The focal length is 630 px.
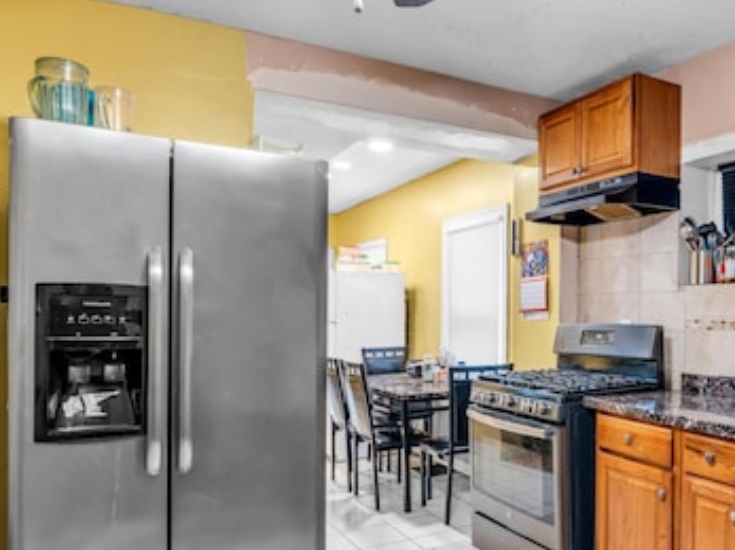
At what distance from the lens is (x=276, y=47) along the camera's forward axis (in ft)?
9.76

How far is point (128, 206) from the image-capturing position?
6.50 ft

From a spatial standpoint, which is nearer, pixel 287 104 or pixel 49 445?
pixel 49 445

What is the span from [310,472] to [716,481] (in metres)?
1.37

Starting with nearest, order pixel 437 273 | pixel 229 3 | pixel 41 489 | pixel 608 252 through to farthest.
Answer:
pixel 41 489, pixel 229 3, pixel 608 252, pixel 437 273

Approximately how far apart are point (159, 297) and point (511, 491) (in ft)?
5.86

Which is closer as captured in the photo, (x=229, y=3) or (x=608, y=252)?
(x=229, y=3)

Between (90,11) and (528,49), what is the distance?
1.81 metres

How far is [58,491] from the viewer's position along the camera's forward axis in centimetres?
189

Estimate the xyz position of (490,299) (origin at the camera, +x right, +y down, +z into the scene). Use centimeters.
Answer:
(95, 19, 468)

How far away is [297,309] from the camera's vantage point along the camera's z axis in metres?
2.11

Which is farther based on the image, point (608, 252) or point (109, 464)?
point (608, 252)

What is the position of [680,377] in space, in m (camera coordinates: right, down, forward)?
(1.50, 0.49, 2.77)

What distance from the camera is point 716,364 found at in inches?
102

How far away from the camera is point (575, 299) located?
3536 millimetres

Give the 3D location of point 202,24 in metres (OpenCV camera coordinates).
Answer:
(-0.66, -1.05, 2.88)

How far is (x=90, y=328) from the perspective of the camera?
1.94 meters

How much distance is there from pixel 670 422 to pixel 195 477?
161 centimetres

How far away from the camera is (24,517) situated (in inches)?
73.2

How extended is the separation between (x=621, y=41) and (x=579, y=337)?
149 cm

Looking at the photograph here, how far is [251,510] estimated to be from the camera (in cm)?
204

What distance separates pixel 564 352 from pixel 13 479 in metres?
2.49

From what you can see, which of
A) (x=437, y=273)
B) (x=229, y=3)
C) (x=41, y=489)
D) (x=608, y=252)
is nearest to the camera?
(x=41, y=489)
